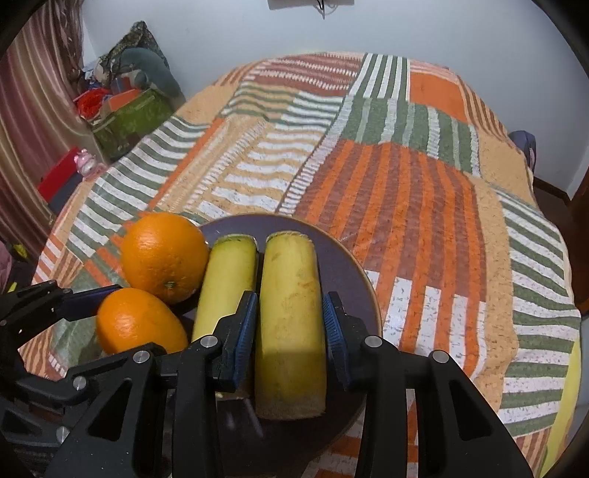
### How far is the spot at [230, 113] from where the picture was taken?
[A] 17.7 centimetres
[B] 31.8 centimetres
[B]

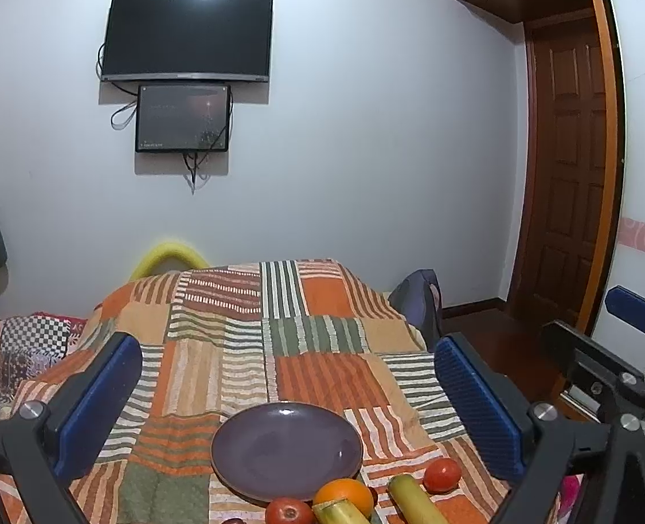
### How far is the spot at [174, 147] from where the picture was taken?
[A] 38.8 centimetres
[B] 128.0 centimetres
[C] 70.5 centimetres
[B]

